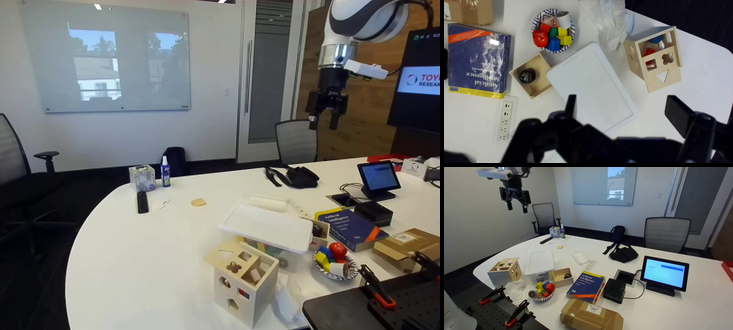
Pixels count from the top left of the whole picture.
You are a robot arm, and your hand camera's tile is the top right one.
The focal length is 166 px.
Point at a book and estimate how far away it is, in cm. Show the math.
Position in the image: (475, 61)
Edges: (473, 94), (479, 28)
Span in pixels = sqrt((479 - 473)**2 + (94 - 28)**2) = 66 px
Real span ~ 24.4 cm
Distance = focal length * real span / span in pixels = 166 * 24.4 / 66 = 61.4 cm
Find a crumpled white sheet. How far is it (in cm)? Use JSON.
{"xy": [610, 22], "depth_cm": 61.2}
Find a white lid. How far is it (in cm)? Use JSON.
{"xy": [590, 86], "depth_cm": 57.3}
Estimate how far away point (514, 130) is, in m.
0.72
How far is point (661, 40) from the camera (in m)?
0.66
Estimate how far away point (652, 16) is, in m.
1.47
